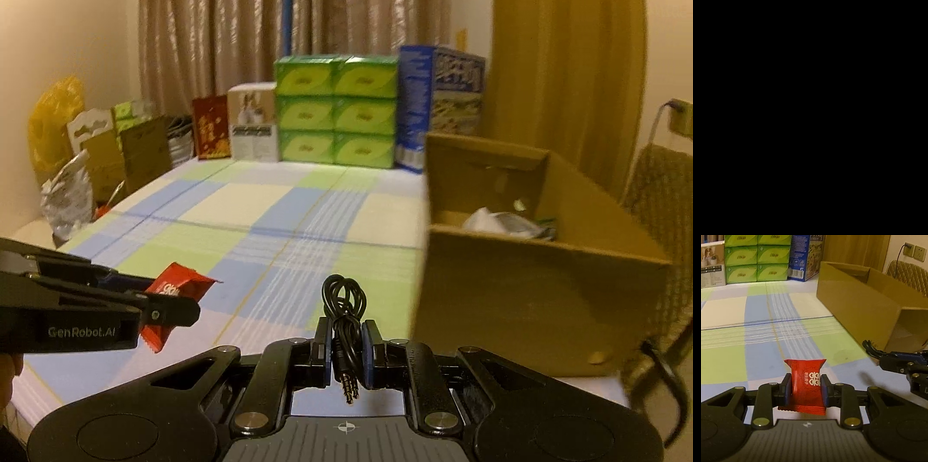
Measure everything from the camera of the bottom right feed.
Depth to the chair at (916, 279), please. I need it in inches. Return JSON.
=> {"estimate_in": 25.6}
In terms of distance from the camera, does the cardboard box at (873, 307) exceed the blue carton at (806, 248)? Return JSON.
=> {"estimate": false}
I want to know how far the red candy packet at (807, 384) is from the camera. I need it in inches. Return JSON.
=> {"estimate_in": 5.3}
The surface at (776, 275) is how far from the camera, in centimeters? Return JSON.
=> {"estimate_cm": 55.8}
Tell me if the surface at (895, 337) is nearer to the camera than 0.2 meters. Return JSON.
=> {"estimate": false}
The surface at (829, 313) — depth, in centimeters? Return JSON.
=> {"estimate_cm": 42.4}
